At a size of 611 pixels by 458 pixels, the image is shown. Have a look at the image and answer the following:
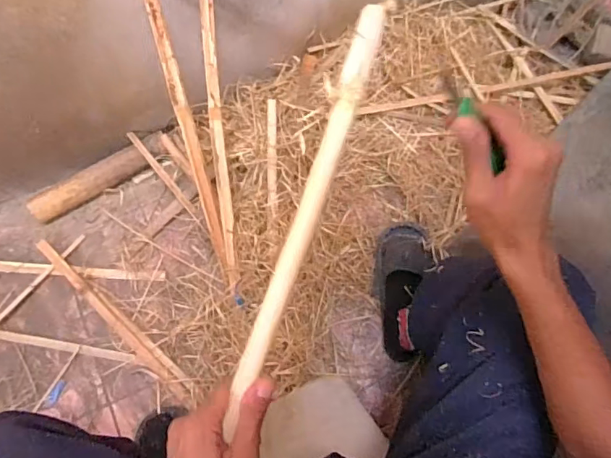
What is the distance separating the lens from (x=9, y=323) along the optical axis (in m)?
1.034

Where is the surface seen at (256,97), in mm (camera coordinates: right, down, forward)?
(-117, -314, 1137)

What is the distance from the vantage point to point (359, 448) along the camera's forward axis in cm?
78.1

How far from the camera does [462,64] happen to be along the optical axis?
45.25 inches

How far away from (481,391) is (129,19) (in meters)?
0.833

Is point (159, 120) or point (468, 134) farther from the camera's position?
point (159, 120)

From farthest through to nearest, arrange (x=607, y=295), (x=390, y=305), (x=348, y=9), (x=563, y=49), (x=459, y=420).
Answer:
1. (x=563, y=49)
2. (x=348, y=9)
3. (x=390, y=305)
4. (x=607, y=295)
5. (x=459, y=420)

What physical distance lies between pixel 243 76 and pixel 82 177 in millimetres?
447

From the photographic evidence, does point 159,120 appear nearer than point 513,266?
No

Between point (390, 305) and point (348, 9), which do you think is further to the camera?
point (348, 9)

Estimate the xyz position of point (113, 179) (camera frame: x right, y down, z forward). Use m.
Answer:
(-0.456, -0.118, 1.131)

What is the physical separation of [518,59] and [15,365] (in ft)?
4.483

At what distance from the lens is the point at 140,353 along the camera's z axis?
3.296ft

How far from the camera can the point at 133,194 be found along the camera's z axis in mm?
1141

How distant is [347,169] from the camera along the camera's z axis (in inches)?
43.96

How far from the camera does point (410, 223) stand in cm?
106.9

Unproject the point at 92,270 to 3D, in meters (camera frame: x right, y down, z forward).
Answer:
(-0.482, 0.094, 1.072)

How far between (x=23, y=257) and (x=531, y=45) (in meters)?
1.345

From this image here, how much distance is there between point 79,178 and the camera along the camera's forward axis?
111.4 centimetres

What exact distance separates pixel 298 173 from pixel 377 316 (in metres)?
0.363

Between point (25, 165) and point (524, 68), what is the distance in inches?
47.92

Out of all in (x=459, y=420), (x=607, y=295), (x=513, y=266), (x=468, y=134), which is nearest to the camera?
(x=468, y=134)

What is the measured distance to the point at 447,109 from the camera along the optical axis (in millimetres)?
1131
